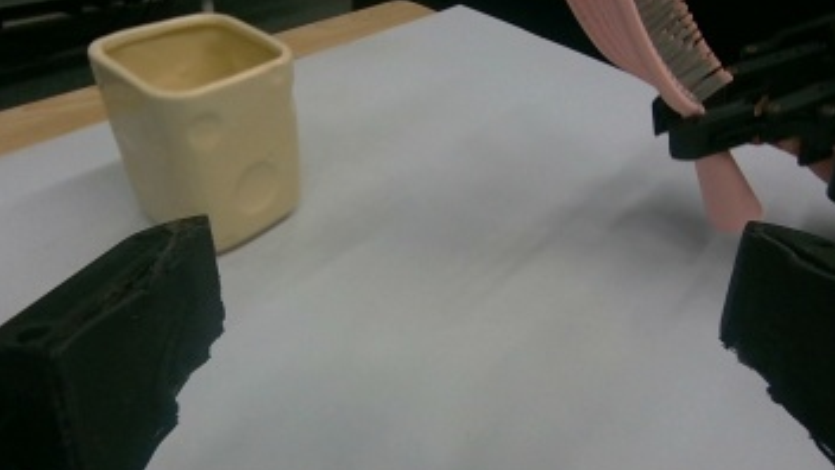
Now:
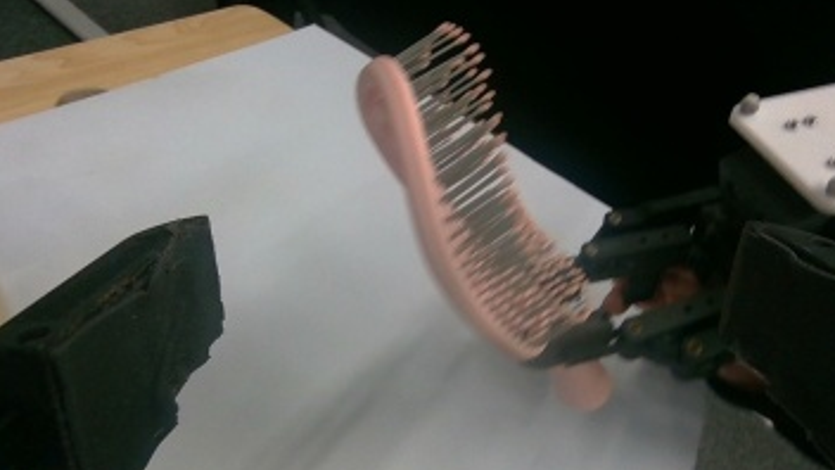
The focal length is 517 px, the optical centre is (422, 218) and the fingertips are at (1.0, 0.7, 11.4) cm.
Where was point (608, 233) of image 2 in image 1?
[747, 58]
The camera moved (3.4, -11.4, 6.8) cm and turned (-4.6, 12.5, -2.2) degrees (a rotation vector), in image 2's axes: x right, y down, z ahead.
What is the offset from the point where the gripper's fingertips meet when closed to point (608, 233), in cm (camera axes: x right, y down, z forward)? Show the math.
Same point in image 1: (747, 58)
Lens distortion: small
Without the rotation = (747, 58) rotated by (4.6, -12.5, 2.2) degrees = (619, 40)
Shift in y = 40 − 233 = -193 px
Pixels from centre = 40 − 218 = -178 px
Depth = (focal length × move down − pixels from centre × move ahead) / shift = (517 × (-11.4) − (-178) × 6.8) / (-193) = (-5893.8 − (-1210.4)) / (-193) = -4683.4 / (-193) = 24.3 cm
Right of the camera = (x − centre x) × depth / focal length = (608 − 422) × 24.3 / 517 = 8.7 cm
Down from the camera = (y − centre y) × depth / focal length = (233 − 218) × 24.3 / 517 = 0.7 cm
Offset = (right, down, depth) − fingertips = (8.7, 0.7, 24.3) − (1.0, 0.7, 11.4) = (7.7, 0.0, 12.9) cm
Is that point where the fingertips would close? no
